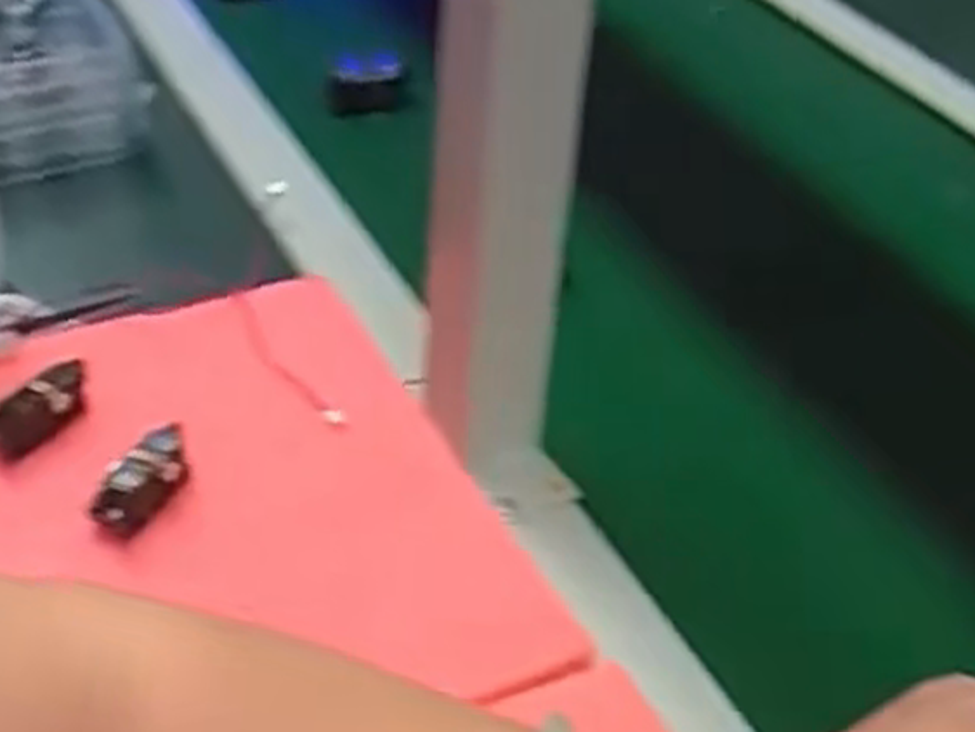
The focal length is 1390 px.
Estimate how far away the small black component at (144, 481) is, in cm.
53.9
